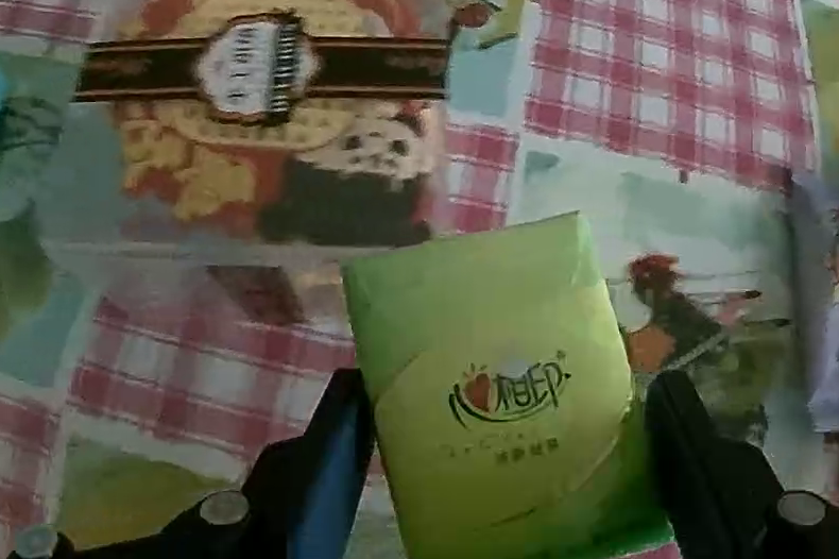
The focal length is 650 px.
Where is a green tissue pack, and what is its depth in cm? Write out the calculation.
Location: (486, 343)
Edges: (379, 440), (632, 377)
Size in the image = √((632 − 379)² + (440 − 377)²) = 261 px
Real size ≈ 4.3 cm
Distance from the camera = focal length × real size ÷ size in the image = 650 × 4.3 ÷ 261 = 10.7 cm
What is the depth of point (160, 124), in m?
0.13
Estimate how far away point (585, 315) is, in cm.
11.0
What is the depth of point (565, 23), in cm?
24.2
